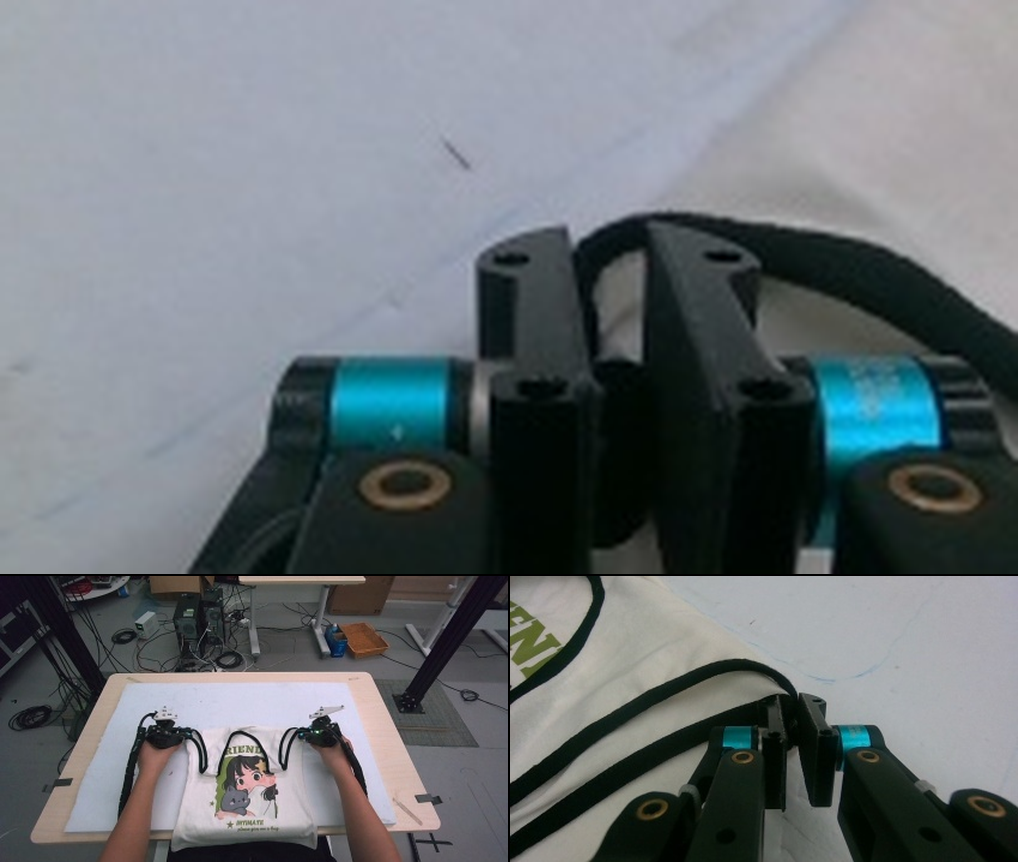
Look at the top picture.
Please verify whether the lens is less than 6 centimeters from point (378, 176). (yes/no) no
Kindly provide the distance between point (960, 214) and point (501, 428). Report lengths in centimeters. 8.7 centimeters
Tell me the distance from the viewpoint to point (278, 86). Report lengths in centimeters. 15.0 centimeters
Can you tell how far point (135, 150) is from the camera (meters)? 0.143 meters
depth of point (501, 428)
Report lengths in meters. 0.080 meters
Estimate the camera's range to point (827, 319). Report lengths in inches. 4.8 inches
